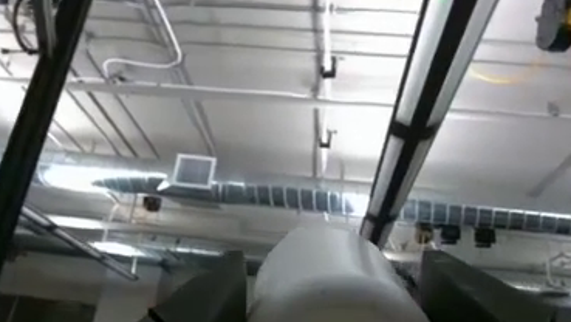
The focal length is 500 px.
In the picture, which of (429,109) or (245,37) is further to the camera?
(245,37)

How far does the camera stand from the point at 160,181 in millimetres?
4094

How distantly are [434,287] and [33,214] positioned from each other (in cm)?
534.1

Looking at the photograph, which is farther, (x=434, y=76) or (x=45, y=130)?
(x=434, y=76)

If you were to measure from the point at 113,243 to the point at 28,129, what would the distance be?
478.8 centimetres

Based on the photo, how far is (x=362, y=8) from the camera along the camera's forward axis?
251.0cm

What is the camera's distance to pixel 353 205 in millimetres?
3899

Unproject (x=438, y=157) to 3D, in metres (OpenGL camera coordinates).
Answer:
(1.137, 0.026, -3.696)

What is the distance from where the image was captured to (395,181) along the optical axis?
8.288ft

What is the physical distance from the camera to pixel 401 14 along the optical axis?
8.197 feet

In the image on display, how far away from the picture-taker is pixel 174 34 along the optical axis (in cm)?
292.9

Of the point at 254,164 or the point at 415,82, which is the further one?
the point at 254,164

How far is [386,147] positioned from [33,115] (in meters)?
1.836

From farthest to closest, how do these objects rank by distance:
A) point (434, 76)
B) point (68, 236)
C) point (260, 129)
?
point (68, 236)
point (260, 129)
point (434, 76)

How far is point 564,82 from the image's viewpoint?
9.307ft

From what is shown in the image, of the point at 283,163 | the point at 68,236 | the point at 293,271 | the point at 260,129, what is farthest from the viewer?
the point at 68,236

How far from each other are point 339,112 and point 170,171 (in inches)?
60.99

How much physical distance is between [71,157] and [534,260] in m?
4.318

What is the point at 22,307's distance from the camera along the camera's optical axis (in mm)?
5636

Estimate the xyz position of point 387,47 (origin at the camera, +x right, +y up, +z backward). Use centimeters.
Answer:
(55.7, 61.6, -273.9)

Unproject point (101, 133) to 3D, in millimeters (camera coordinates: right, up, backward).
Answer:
(-1496, 217, -4043)

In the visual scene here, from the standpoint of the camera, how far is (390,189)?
261.0 cm

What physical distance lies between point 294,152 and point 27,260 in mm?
3708
